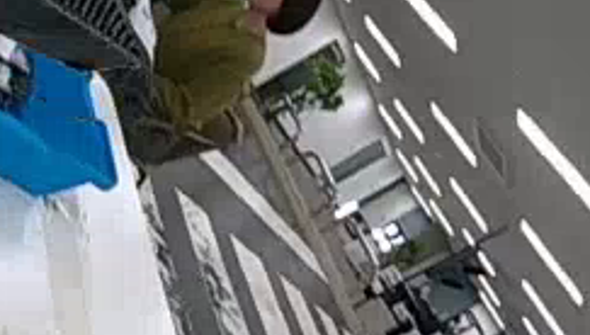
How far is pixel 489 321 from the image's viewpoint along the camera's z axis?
9.881m

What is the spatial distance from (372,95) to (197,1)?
22.654 ft

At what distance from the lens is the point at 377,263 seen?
28.719ft

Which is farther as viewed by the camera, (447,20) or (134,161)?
(447,20)

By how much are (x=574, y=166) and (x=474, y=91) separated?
170.6cm

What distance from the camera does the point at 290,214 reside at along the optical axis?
294.40 inches

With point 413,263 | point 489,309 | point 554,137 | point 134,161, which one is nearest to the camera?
point 134,161

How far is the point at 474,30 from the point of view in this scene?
496.5cm

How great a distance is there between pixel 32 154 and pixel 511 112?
526.2 cm

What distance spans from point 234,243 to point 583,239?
11.305 feet

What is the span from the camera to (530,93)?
448.5 centimetres

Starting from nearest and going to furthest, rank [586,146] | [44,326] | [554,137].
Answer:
1. [44,326]
2. [586,146]
3. [554,137]

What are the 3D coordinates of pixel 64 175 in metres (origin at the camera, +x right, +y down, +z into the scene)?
(-0.226, 0.010, 0.538)

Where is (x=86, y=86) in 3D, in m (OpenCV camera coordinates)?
(-0.254, -0.098, 0.678)

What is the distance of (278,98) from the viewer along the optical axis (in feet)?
28.362

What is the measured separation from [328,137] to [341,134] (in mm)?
202

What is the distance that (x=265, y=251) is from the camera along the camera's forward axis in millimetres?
4915

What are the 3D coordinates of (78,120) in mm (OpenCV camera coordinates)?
(-248, -53, 635)

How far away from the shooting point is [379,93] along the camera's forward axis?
8.388 metres

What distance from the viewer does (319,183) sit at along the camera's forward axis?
27.953ft

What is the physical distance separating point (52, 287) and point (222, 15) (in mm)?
1486

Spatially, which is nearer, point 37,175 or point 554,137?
point 37,175

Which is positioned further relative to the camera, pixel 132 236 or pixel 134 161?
pixel 134 161
